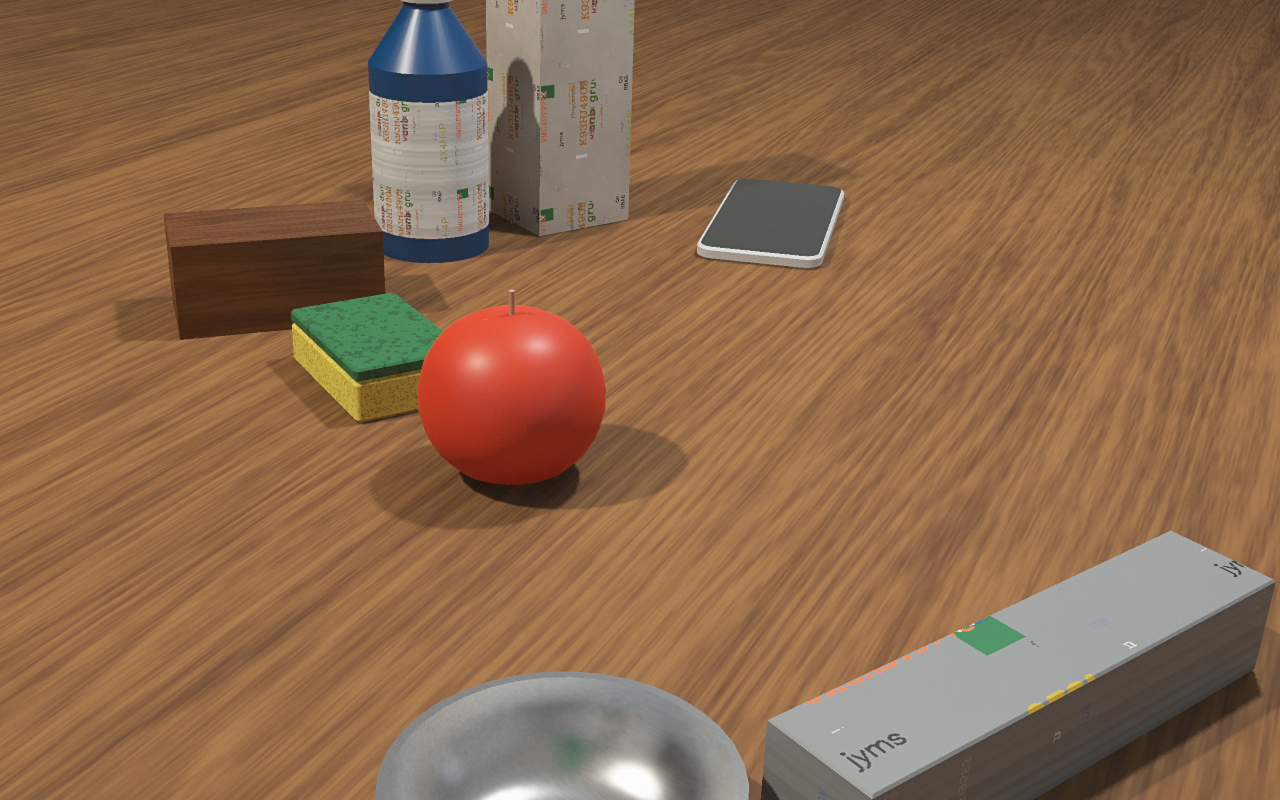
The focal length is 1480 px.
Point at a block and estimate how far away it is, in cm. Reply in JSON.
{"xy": [269, 264], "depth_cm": 75.2}
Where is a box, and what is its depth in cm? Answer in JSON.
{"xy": [1030, 685], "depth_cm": 43.8}
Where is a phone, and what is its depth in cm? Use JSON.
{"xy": [773, 224], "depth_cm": 93.2}
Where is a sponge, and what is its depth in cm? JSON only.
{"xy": [365, 352], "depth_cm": 67.6}
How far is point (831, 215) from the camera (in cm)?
95.3
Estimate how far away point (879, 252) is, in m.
0.91
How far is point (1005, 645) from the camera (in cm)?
45.7
